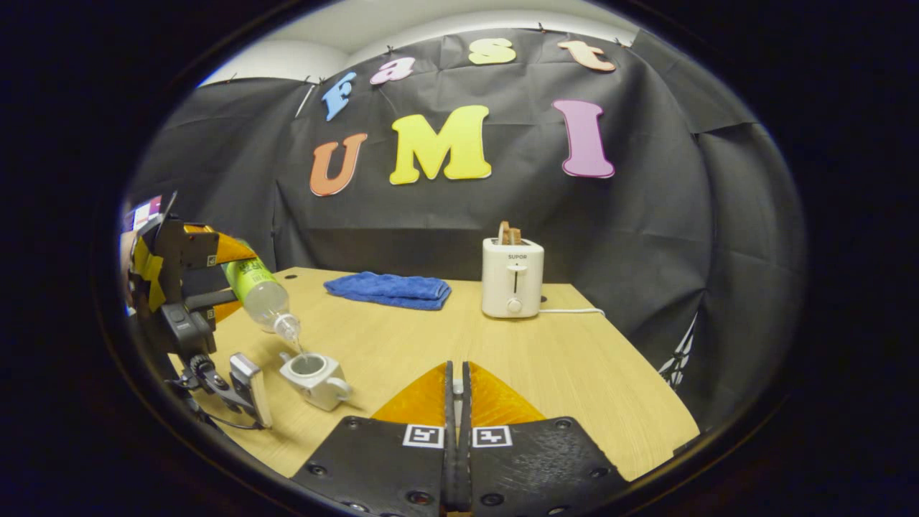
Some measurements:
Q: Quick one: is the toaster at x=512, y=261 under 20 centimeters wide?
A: Yes
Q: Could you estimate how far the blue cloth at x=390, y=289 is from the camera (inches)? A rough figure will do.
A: Approx. 23 inches
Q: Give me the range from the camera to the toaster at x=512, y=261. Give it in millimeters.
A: Approx. 435 millimeters
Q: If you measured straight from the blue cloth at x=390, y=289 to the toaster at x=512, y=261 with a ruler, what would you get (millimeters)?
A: Approx. 331 millimeters
